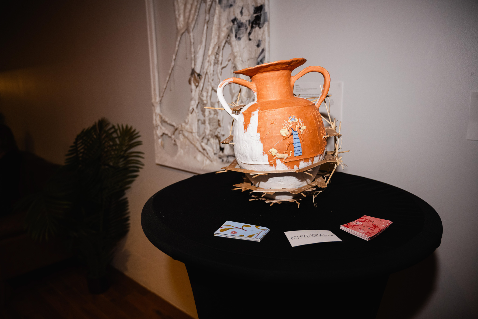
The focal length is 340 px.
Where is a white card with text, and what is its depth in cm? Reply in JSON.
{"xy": [310, 237], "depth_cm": 71.1}
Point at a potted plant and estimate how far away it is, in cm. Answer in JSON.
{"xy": [90, 197], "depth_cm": 185.2}
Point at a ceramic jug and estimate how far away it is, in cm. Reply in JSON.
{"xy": [278, 125], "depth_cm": 79.4}
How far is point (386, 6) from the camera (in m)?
1.017
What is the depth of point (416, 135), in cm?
103.1
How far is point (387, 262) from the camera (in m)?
0.623
